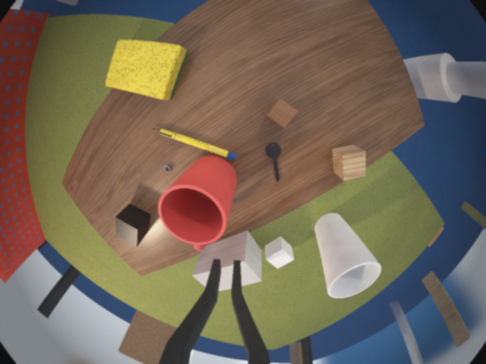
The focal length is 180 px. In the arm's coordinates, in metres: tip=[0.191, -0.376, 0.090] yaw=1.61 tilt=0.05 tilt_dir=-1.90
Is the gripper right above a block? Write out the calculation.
Block: pixel (227, 254)
Where the gripper would land: (240, 194)
Offset right in the picture ~ -0.016 m
Offset up in the picture ~ -0.077 m
Picture right, in the arm's axes = (cos(yaw), sin(yaw)) = (cos(1.61), sin(1.61)) = (-0.039, 0.999)
Picture up, in the arm's axes = (-sin(yaw), cos(yaw)) = (-0.999, -0.039)
Move = offset right * picture right + offset up * picture up = -0.016 * (-0.039, 0.999) + (-0.077) * (-0.999, -0.039) = (0.078, -0.013) m
Goal = tip + move = (0.191, -0.376) + (0.078, -0.013) = (0.269, -0.389) m
Length of the move = sqrt(0.078**2 + (-0.013)**2) = 0.079 m
Lined up (within 0.02 m)? 0.079 >= 0.02, so no
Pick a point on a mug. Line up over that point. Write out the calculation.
Mug: pixel (197, 208)
Where the gripper would land: (240, 194)
Offset right in the picture ~ -0.054 m
Offset up in the picture ~ -0.006 m
Picture right, in the arm's axes = (cos(yaw), sin(yaw)) = (cos(1.61), sin(1.61)) = (-0.039, 0.999)
Picture up, in the arm's axes = (-sin(yaw), cos(yaw)) = (-0.999, -0.039)
Move = offset right * picture right + offset up * picture up = -0.054 * (-0.039, 0.999) + (-0.006) * (-0.999, -0.039) = (0.008, -0.054) m
Goal = tip + move = (0.191, -0.376) + (0.008, -0.054) = (0.199, -0.430) m
Length of the move = sqrt(0.008**2 + (-0.054)**2) = 0.055 m
Lined up to begin with (within 0.02 m)? 0.055 >= 0.02, so no
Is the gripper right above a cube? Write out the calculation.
Cube: pixel (279, 252)
Where the gripper would land: (240, 194)
Offset right in the picture ~ 0.060 m
Offset up in the picture ~ -0.079 m
Picture right, in the arm's axes = (cos(yaw), sin(yaw)) = (cos(1.61), sin(1.61)) = (-0.039, 0.999)
Picture up, in the arm's axes = (-sin(yaw), cos(yaw)) = (-0.999, -0.039)
Move = offset right * picture right + offset up * picture up = 0.060 * (-0.039, 0.999) + (-0.079) * (-0.999, -0.039) = (0.077, 0.063) m
Goal = tip + move = (0.191, -0.376) + (0.077, 0.063) = (0.268, -0.313) m
Length of the move = sqrt(0.077**2 + 0.063**2) = 0.099 m
Lined up (within 0.02 m)? 0.099 >= 0.02, so no
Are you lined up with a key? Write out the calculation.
Key: pixel (273, 155)
Where the gripper would land: (240, 194)
Offset right in the picture ~ 0.041 m
Offset up in the picture ~ 0.057 m
Picture right, in the arm's axes = (cos(yaw), sin(yaw)) = (cos(1.61), sin(1.61)) = (-0.039, 0.999)
Picture up, in the arm's axes = (-sin(yaw), cos(yaw)) = (-0.999, -0.039)
Move = offset right * picture right + offset up * picture up = 0.041 * (-0.039, 0.999) + 0.057 * (-0.999, -0.039) = (-0.059, 0.039) m
Goal = tip + move = (0.191, -0.376) + (-0.059, 0.039) = (0.132, -0.337) m
Length of the move = sqrt((-0.059)**2 + 0.039**2) = 0.071 m
Lined up (within 0.02 m)? 0.071 >= 0.02, so no
